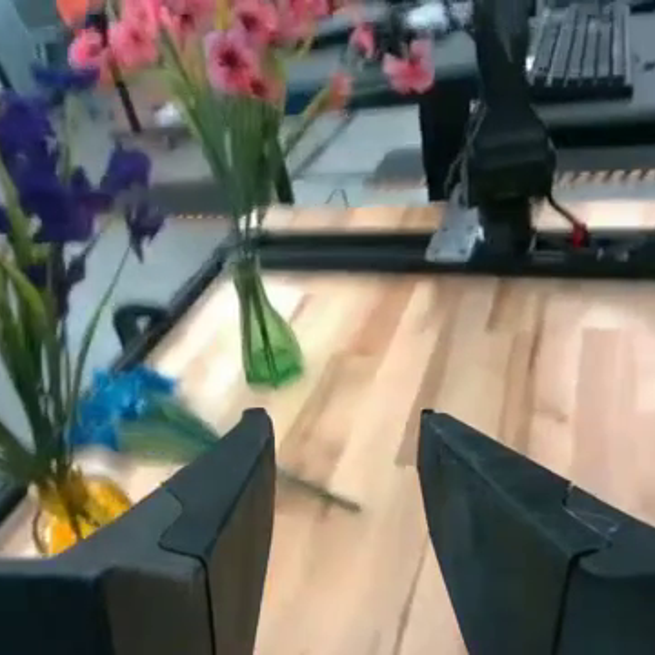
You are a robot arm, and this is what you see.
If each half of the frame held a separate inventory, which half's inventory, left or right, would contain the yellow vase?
left
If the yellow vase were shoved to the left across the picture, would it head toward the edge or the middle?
the edge
